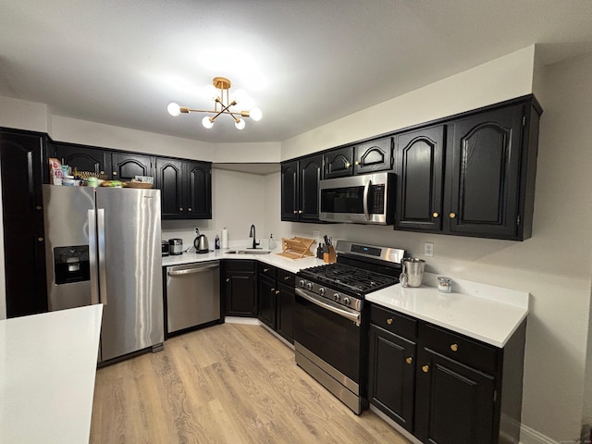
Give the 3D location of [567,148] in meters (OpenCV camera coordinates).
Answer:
(1.65, -0.45, 1.53)

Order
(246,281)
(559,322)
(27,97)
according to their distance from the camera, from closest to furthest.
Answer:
(559,322) → (27,97) → (246,281)

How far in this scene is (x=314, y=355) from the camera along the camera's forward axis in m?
2.31

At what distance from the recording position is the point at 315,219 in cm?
288

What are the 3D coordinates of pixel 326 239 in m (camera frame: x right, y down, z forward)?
(0.35, 0.20, 2.94)

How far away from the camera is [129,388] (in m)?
2.19

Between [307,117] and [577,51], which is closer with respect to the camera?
[577,51]

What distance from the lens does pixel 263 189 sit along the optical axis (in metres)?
4.39

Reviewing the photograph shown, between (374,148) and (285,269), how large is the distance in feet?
4.97

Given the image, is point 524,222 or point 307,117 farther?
point 307,117

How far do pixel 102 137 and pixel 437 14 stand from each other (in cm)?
332

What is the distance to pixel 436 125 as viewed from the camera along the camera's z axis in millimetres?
1809

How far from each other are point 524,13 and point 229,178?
3597 mm

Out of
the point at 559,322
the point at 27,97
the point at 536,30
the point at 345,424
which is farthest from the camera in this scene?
the point at 27,97

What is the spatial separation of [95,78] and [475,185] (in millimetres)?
2773

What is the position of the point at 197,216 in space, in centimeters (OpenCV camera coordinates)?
(-138, -7, 353)

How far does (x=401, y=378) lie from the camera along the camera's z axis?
5.53 feet

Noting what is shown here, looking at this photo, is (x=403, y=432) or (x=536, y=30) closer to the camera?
(x=536, y=30)

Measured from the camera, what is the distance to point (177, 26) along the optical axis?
132cm

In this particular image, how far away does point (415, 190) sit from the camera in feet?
6.34

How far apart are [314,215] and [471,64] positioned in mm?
1813

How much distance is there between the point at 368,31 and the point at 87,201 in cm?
263

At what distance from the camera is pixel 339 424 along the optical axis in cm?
185
